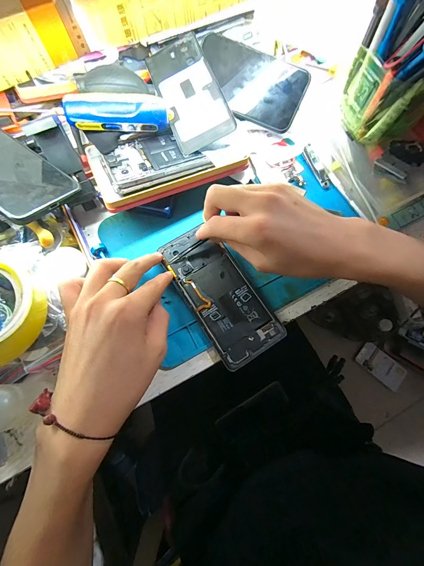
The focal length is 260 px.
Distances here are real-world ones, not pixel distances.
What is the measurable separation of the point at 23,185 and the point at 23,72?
10.3cm

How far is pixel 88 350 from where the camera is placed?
19.2 centimetres

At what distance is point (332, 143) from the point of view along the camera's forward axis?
1.219 feet

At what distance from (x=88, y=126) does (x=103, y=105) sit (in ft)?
0.10

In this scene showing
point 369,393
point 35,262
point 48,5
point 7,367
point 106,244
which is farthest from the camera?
point 369,393

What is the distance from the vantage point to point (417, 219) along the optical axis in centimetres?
31.7

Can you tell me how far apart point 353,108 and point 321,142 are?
7.8 cm

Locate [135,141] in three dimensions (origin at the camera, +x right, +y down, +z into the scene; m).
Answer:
(-0.097, -0.180, 0.326)

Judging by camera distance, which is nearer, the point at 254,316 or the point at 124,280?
the point at 124,280

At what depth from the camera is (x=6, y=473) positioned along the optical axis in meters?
0.24

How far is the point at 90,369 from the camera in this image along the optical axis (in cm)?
18.9

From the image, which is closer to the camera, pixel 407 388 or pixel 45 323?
pixel 45 323

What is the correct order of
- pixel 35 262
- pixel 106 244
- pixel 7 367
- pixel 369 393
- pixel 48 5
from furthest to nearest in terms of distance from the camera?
pixel 369 393, pixel 106 244, pixel 35 262, pixel 7 367, pixel 48 5

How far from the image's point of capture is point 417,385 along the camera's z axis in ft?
3.42

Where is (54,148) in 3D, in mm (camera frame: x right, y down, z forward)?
(-173, -149, 284)

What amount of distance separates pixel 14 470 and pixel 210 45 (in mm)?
519

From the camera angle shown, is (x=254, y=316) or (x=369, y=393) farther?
(x=369, y=393)

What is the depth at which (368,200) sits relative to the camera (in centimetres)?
30.5

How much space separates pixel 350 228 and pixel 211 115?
0.22 metres

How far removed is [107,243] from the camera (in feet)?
1.02

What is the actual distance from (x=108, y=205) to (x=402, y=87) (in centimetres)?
32.0

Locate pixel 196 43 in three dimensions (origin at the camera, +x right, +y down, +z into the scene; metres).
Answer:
(-0.020, -0.306, 0.329)

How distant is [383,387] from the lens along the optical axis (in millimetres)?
1043
